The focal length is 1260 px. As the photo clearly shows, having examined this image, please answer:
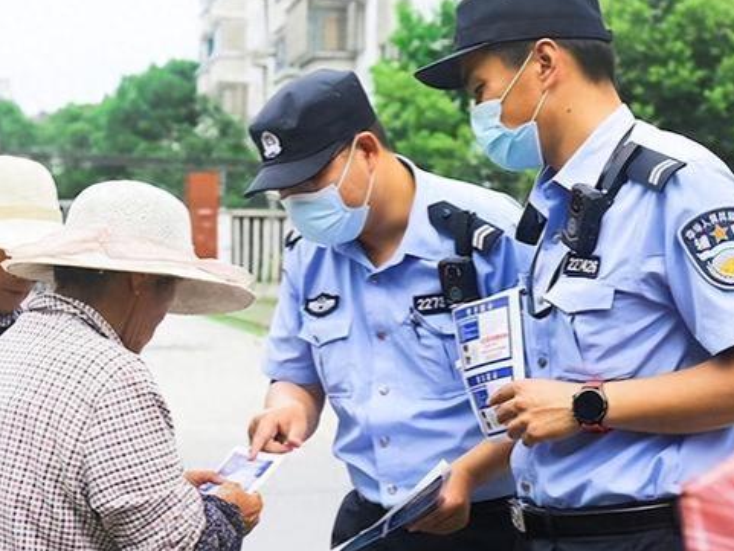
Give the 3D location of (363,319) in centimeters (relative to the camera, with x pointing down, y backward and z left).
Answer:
(8, -240, 1)

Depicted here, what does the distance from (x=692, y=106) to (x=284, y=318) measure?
14.3 metres

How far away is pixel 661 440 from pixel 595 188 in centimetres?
38

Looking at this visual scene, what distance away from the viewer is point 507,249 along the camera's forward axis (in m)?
2.31

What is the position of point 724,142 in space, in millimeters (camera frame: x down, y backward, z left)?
(-1661, -15877, -4465)

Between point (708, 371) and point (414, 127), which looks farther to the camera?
point (414, 127)

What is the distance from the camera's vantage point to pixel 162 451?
175cm

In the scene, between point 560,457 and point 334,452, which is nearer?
point 560,457

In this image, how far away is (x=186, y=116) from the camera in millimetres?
36367

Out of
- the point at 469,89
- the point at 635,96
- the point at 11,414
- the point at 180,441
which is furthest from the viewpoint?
the point at 635,96

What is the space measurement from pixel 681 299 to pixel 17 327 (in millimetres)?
970

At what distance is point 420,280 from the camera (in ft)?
7.74

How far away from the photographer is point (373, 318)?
2383 mm

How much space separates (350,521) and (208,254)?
22.1 metres

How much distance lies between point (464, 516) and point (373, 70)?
58.3 ft

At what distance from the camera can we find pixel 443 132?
1858cm

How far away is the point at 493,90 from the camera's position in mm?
2039

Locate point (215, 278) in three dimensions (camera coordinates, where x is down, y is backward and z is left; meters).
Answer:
(0.00, -2.00, 0.24)

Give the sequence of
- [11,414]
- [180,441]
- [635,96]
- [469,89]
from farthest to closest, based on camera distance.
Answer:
[635,96]
[180,441]
[469,89]
[11,414]

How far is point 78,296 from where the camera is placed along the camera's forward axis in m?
1.89

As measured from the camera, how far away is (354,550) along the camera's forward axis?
2282 millimetres

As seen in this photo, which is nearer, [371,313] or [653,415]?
[653,415]

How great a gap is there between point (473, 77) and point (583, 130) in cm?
23
